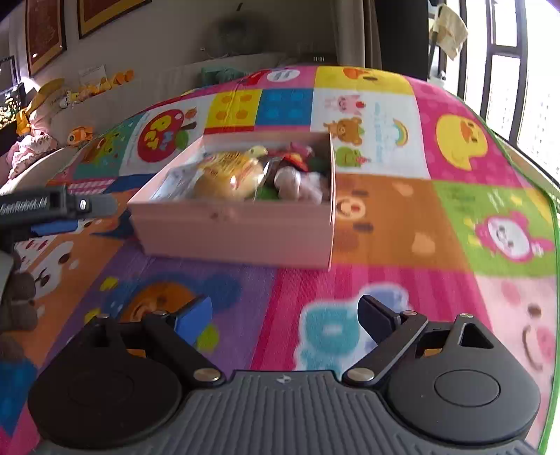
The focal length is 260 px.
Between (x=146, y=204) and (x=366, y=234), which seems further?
(x=366, y=234)

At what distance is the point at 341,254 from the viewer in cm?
24.7

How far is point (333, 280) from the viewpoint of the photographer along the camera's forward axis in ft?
0.733

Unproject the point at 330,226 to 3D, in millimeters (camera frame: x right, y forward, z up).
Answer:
(37, 205, 7)

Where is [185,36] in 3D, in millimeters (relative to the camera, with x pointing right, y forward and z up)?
(-526, 1022, 1069)

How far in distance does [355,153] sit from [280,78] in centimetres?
23.7

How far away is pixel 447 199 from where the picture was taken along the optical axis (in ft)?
1.039

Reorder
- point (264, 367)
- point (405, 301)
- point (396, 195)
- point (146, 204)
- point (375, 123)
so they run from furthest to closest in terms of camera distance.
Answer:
point (375, 123) > point (396, 195) > point (146, 204) > point (405, 301) > point (264, 367)

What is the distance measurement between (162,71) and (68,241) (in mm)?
1125

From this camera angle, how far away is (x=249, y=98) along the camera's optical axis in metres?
0.452

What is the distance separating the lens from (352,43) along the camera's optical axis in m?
0.633

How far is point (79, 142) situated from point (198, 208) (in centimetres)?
155.7

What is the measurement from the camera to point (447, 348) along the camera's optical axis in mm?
61

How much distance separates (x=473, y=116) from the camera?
37.7 cm

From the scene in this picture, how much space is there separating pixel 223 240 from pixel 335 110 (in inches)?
12.89

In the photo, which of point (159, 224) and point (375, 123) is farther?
point (375, 123)

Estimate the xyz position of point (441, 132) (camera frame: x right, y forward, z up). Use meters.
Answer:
(0.282, 0.381, 0.186)

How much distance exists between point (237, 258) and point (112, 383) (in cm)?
19.7

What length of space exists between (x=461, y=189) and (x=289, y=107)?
324 millimetres

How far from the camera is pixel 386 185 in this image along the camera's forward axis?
347 millimetres

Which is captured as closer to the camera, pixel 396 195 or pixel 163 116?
pixel 396 195

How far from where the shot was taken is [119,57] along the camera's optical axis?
1.111 metres

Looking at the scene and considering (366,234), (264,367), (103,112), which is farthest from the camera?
(103,112)
